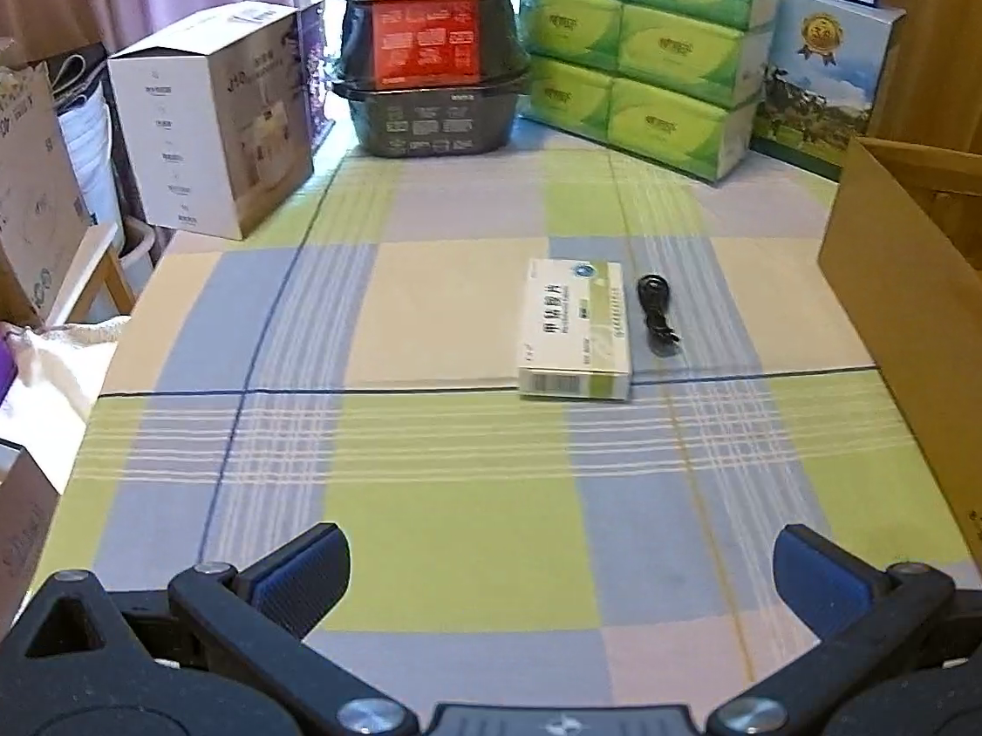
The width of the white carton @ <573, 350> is 7 cm.
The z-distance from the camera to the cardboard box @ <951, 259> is 36 cm.
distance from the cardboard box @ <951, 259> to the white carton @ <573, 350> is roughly 25 cm
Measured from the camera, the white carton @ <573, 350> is 43 cm away.
